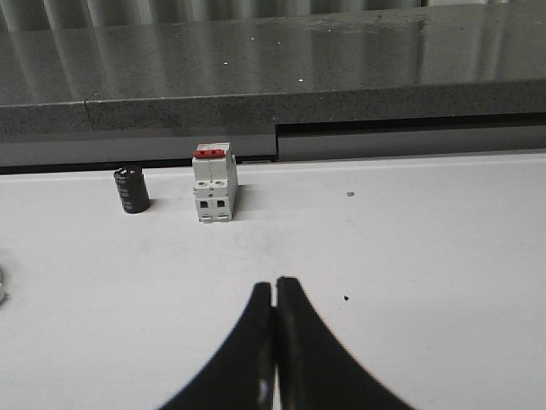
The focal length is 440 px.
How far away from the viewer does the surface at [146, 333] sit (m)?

around 0.345 meters

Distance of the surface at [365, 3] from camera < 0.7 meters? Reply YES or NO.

NO

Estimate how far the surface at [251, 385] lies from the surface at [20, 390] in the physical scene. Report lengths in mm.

around 307 millimeters

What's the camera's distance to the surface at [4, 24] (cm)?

around 106.7 centimeters

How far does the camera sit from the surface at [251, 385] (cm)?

around 7.0 centimeters

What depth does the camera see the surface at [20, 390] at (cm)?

around 30.6 centimeters

